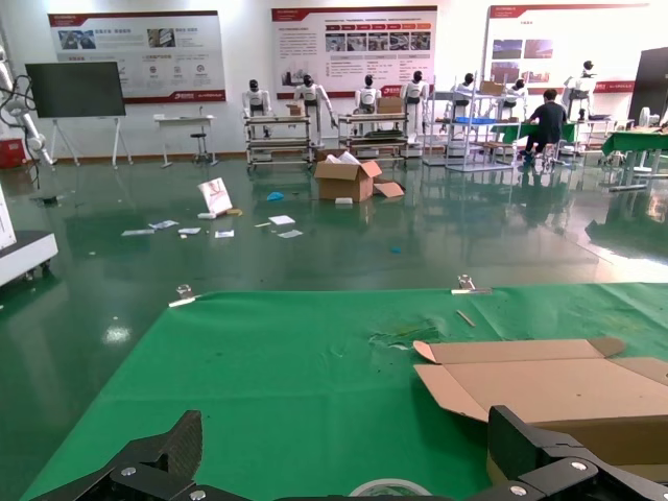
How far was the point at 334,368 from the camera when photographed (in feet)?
1.90

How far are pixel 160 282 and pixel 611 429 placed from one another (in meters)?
2.52

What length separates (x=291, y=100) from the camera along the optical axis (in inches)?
221.22

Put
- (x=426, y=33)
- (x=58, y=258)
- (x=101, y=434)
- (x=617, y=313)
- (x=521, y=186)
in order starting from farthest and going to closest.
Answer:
(x=426, y=33) → (x=521, y=186) → (x=58, y=258) → (x=617, y=313) → (x=101, y=434)

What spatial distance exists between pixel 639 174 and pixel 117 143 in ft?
22.42

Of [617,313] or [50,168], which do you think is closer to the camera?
[617,313]

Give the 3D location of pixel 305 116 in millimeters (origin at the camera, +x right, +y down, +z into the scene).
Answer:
(-343, -1751, 5426)

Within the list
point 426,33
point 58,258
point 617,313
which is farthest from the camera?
point 426,33

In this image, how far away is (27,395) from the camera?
5.036ft

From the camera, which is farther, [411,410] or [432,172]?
[432,172]

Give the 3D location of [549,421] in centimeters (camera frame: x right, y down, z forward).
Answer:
(22.3, 17.6, 41.4)

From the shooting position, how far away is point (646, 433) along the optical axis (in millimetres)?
405

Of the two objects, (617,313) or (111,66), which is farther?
(111,66)

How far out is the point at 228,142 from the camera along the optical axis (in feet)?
20.01

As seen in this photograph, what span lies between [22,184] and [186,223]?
2.89 meters

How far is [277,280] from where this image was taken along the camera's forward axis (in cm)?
258.5

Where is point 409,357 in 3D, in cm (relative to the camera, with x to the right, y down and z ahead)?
(11.6, 16.0, 60.3)

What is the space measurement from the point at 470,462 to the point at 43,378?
1788 millimetres

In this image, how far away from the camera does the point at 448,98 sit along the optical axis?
5355mm

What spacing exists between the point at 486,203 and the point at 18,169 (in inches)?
235.03

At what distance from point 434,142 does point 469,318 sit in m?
5.61

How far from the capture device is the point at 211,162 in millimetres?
6003

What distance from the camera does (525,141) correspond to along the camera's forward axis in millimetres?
5434
